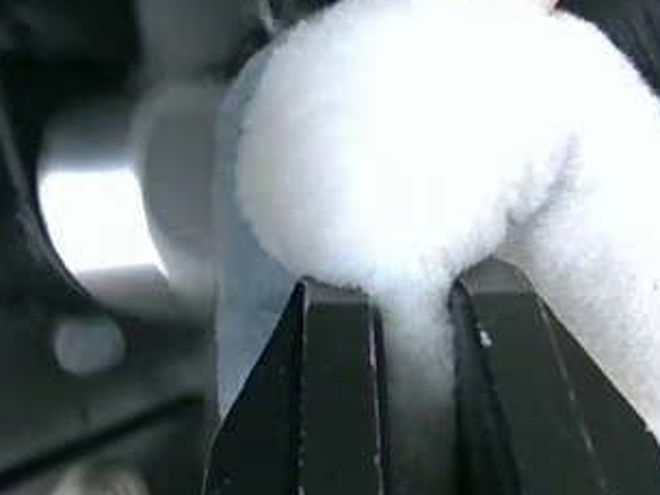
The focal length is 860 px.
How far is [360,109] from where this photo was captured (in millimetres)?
90

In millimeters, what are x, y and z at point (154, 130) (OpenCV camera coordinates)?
(-62, -42, 300)

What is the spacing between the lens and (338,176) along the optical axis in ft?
0.289

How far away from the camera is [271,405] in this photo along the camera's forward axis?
0.072 m

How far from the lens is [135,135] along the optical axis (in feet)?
0.976

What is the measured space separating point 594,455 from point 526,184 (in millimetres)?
35

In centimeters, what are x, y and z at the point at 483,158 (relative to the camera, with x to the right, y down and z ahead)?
(1.6, -0.9, 9.1)

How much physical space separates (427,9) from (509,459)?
0.174ft

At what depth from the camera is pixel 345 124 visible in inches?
3.53

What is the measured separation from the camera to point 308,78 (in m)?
0.093

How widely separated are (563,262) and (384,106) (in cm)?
2.8

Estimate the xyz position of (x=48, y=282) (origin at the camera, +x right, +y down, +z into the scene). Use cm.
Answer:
(-10.6, 1.3, 31.8)

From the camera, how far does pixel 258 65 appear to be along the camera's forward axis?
0.340ft

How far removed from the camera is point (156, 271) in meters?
0.305

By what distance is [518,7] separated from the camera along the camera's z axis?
10.2 centimetres
